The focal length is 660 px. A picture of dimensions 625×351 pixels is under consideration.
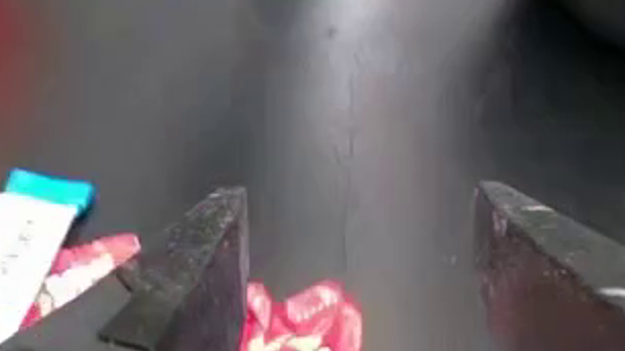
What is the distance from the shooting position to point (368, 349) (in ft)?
0.837

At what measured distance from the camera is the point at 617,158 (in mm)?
323

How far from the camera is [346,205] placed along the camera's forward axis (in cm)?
28.8

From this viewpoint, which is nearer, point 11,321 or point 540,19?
point 11,321

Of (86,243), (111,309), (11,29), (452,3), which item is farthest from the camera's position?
(452,3)

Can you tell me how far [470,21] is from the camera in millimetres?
362

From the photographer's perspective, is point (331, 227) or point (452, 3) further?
point (452, 3)

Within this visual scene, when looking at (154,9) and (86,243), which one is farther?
(154,9)

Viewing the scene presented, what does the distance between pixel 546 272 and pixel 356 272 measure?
7.52 inches

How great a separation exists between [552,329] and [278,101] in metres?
0.240

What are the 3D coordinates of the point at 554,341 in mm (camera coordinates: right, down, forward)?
(29, 20, 83)

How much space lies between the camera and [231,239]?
9.3 centimetres

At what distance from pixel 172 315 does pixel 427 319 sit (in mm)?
211

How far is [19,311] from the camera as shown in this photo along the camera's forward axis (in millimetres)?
231

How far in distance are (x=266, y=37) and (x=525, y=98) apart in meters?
0.135

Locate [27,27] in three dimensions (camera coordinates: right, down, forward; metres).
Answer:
(-0.140, -0.073, 0.317)

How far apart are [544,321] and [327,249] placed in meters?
0.192

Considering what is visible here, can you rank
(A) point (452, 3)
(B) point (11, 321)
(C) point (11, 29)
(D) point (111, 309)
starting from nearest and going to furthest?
(D) point (111, 309) < (B) point (11, 321) < (C) point (11, 29) < (A) point (452, 3)

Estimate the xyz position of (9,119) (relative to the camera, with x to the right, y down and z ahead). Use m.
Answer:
(-0.133, -0.025, 0.287)

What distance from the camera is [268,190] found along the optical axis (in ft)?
0.938

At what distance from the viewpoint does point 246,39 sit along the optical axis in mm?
332

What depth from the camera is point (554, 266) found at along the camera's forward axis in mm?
81

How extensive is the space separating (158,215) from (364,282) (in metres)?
0.087
